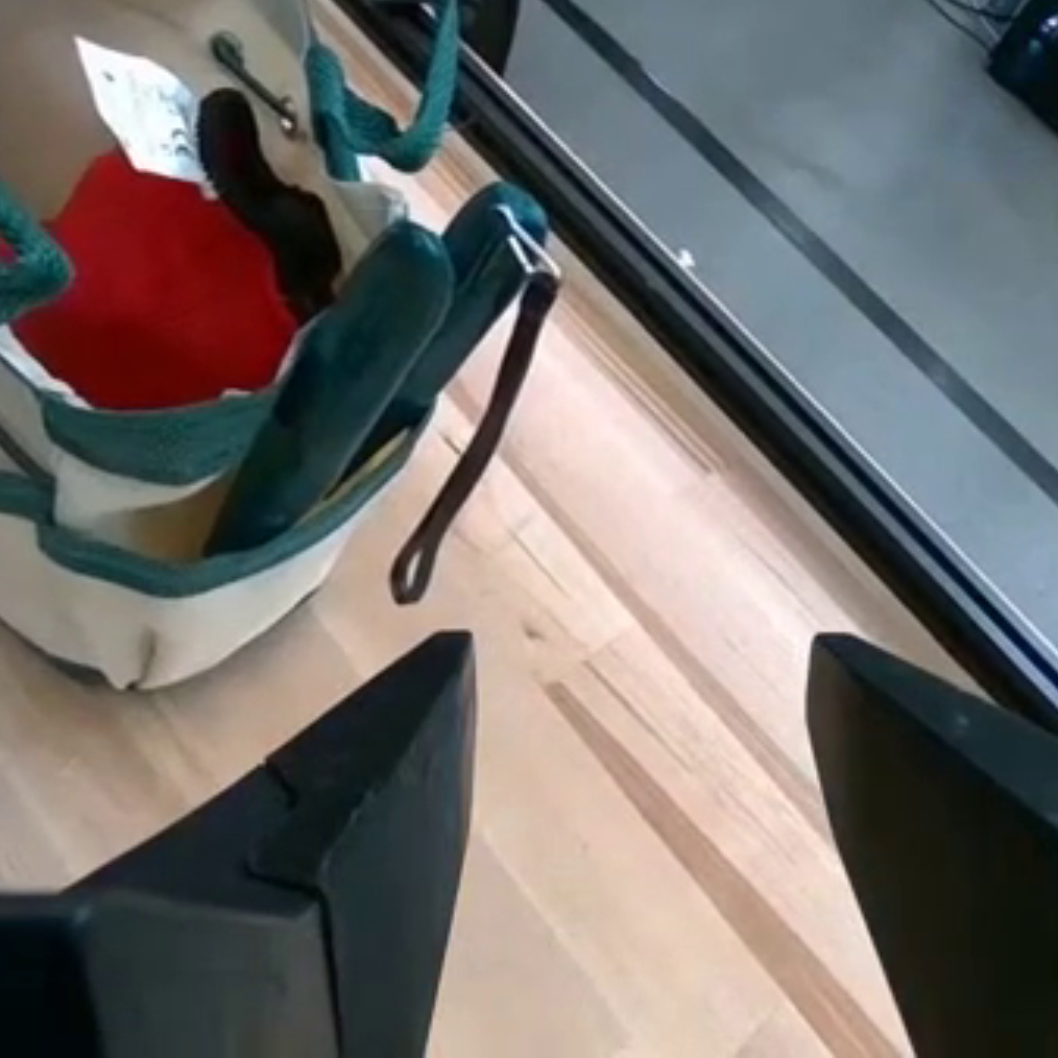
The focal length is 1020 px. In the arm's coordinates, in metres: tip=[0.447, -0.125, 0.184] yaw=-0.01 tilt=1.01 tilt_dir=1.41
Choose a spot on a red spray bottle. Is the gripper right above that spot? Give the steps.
Red spray bottle: at (139, 289)
Spot straight below the gripper: (424, 1000)
Offset right in the picture ≈ -0.093 m
Offset up in the picture ≈ 0.133 m
Picture right, in the arm's axes = (cos(yaw), sin(yaw)) = (cos(-0.01), sin(-0.01)) = (1.000, -0.010)
Picture up, in the arm's axes = (-sin(yaw), cos(yaw)) = (0.010, 1.000)
Move = offset right × picture right + offset up × picture up = -0.093 × (1.000, -0.010) + 0.133 × (0.010, 1.000) = (-0.092, 0.134) m
Target = tip + move = (0.447, -0.125) + (-0.092, 0.134) = (0.355, 0.009) m
Length of the move = √((-0.092)² + 0.134²) = 0.163 m
Lined up (within 0.02 m)? 0.163 ≥ 0.02, so no
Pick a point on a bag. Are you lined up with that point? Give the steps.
Bag: at (170, 558)
Spot straight below the gripper: (424, 1000)
Offset right in the picture ≈ -0.070 m
Offset up in the picture ≈ 0.059 m
Picture right, in the arm's axes = (cos(yaw), sin(yaw)) = (cos(-0.01), sin(-0.01)) = (1.000, -0.010)
Picture up, in the arm's axes = (-sin(yaw), cos(yaw)) = (0.010, 1.000)
Move = offset right × picture right + offset up × picture up = -0.070 × (1.000, -0.010) + 0.059 × (0.010, 1.000) = (-0.069, 0.060) m
Target = tip + move = (0.447, -0.125) + (-0.069, 0.060) = (0.378, -0.065) m
Length of the move = √((-0.069)² + 0.060²) = 0.091 m
Lined up (within 0.02 m)? 0.091 ≥ 0.02, so no
